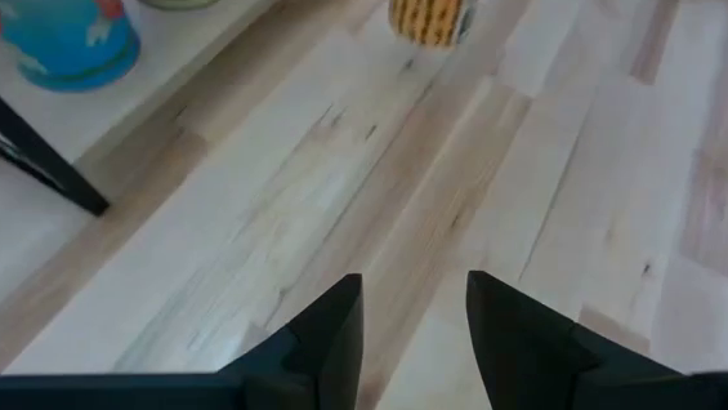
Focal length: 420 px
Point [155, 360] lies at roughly 22.6 centimetres from the camera.
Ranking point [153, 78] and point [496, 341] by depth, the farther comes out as point [153, 78].
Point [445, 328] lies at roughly 24.9 centimetres from the camera.
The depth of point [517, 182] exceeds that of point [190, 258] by 4.9 centimetres.
